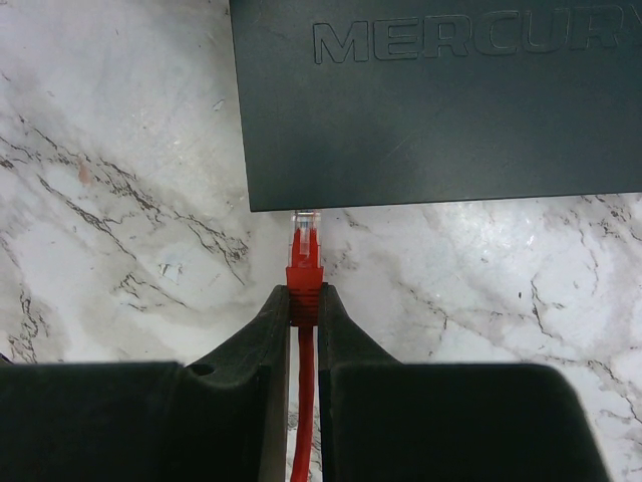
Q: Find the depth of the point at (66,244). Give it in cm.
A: 16.1 centimeters
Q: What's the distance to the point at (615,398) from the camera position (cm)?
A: 17.7 centimeters
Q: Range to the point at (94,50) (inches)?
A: 5.6 inches
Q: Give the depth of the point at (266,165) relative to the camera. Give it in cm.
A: 12.7 centimeters
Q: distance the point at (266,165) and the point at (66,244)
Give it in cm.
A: 9.7 centimeters
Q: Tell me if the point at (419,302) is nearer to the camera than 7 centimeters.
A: no
